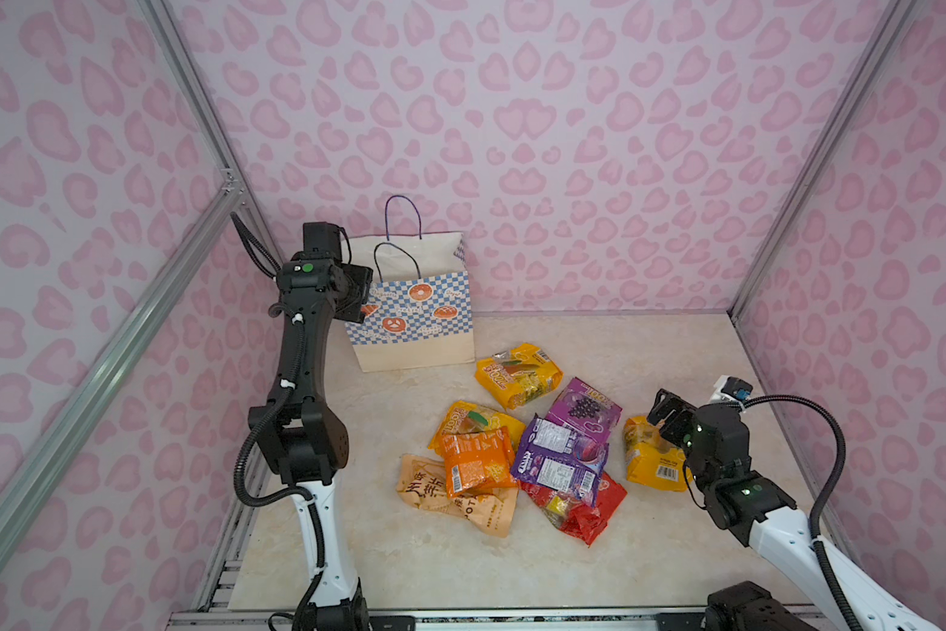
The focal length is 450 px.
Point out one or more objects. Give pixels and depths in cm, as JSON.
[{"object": "yellow fruit candy bag", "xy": [461, 417], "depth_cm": 95.8}, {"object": "orange corn snack bag", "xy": [475, 462], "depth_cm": 84.9}, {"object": "purple white snack bag", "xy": [551, 457], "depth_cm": 87.9}, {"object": "tan paper snack bag", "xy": [421, 482], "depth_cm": 86.4}, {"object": "red fruit candy bag", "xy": [583, 520], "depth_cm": 84.0}, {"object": "yellow candy bag", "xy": [519, 375], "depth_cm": 103.3}]
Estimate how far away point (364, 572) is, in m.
0.83
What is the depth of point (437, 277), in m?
0.92
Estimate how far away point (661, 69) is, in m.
0.83
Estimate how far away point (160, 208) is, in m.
0.76
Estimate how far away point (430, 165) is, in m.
0.95
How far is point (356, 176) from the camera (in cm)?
95.9
